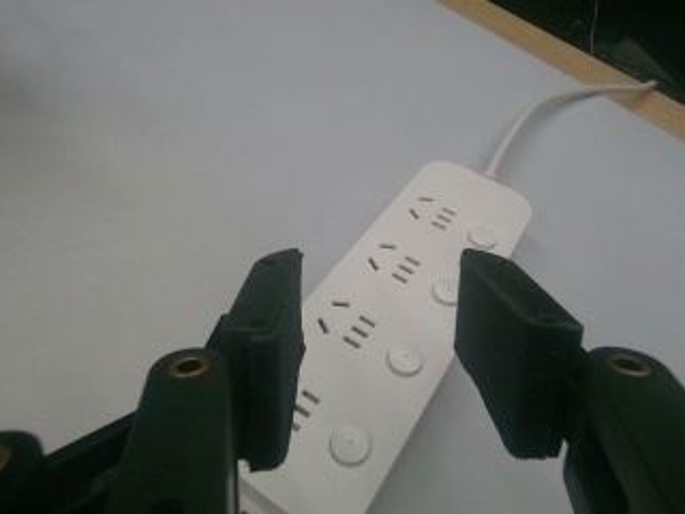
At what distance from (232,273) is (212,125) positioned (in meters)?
0.13

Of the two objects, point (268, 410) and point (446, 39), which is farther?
point (446, 39)

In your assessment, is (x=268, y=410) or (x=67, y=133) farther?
(x=67, y=133)

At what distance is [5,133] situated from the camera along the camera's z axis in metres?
0.30

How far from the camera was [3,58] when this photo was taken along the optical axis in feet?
1.15

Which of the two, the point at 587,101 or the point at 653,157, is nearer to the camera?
the point at 653,157

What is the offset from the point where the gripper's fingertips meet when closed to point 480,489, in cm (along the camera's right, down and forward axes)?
(5.1, 9.0, 8.1)

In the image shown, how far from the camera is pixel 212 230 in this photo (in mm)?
266

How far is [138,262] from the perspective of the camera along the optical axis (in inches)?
9.70

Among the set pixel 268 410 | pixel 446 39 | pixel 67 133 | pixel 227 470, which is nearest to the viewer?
pixel 227 470

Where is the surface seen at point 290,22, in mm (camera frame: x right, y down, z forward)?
(-50, -221, 435)

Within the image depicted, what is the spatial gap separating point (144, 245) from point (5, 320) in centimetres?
7.3

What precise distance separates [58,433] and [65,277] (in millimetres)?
83

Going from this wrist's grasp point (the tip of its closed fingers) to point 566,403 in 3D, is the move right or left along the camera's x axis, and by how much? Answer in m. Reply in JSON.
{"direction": "right", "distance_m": 0.029}

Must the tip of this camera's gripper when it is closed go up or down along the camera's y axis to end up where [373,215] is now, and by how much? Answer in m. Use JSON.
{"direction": "up", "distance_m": 0.032}

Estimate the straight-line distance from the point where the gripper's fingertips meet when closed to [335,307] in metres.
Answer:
0.10

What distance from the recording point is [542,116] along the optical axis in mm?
375

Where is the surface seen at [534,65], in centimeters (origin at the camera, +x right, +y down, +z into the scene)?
(17.5, -17.5, 42.7)

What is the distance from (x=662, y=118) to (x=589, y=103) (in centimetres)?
7.4

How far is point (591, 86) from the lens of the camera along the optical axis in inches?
15.88

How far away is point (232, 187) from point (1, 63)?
0.23 meters

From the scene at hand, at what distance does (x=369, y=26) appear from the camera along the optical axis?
0.45 m

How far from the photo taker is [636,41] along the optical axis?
5.652 feet

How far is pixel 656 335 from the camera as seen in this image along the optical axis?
0.25 metres

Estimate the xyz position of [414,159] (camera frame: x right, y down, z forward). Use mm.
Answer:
(50, -68, 325)

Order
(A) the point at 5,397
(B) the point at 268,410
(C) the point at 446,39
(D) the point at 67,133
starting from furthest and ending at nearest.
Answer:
(C) the point at 446,39, (D) the point at 67,133, (A) the point at 5,397, (B) the point at 268,410

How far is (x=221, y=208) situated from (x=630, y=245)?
25.4cm
